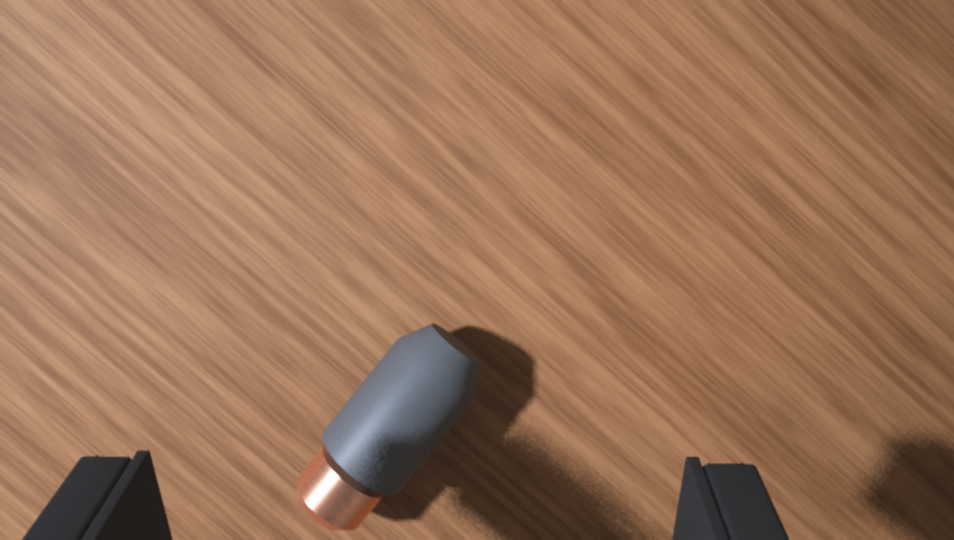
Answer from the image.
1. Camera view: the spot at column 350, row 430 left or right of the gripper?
From the hand's current position, the spot at column 350, row 430 is to the left.
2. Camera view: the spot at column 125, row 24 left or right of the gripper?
From the hand's current position, the spot at column 125, row 24 is to the left.
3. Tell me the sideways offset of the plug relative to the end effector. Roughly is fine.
Measured left/right from the fingertips, the plug sits 1 centimetre left.
